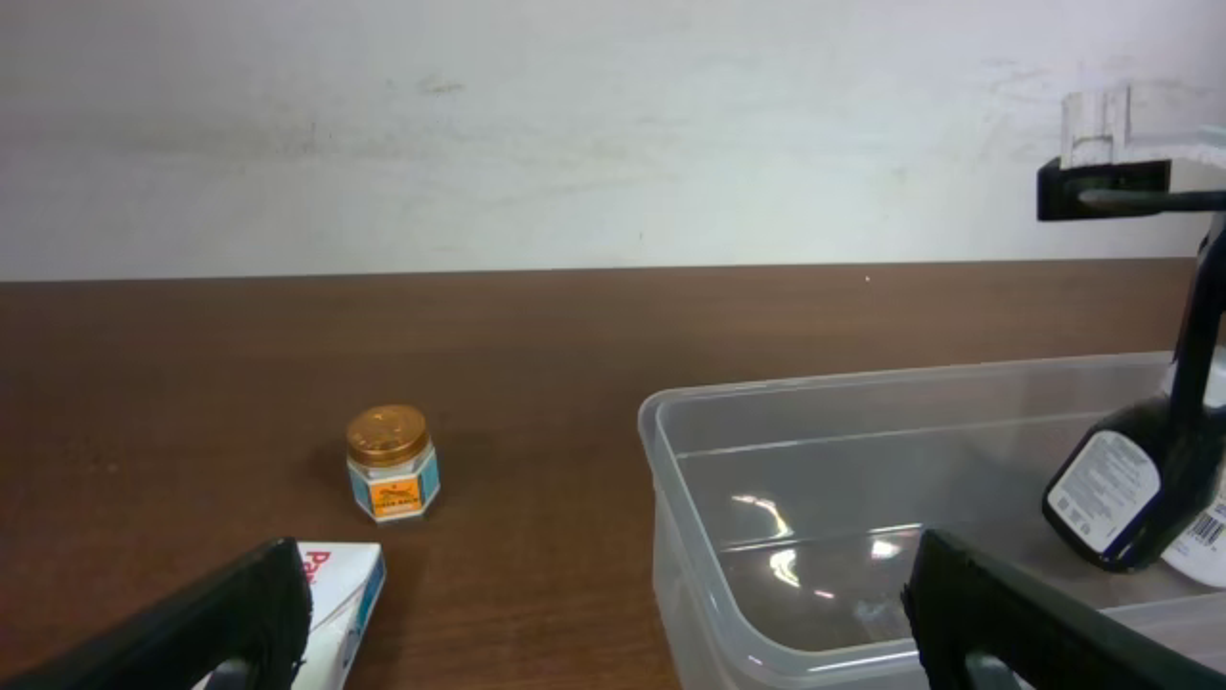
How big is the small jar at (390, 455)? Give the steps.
Physical span ~ 5.8 cm
Opposite edges: (383, 407), (401, 519)
Apparent span = sqrt((401 - 383)**2 + (519 - 407)**2) = 113 px
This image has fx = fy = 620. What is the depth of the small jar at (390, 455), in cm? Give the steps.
Distance from the camera = focal length * physical span / apparent span = 620 * 5.8 / 113 = 31.8 cm
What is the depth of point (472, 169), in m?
0.569
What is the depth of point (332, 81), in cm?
51.7
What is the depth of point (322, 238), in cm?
57.7
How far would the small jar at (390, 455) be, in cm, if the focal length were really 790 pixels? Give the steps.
Distance from the camera = focal length * physical span / apparent span = 790 * 5.8 / 113 = 40.5 cm
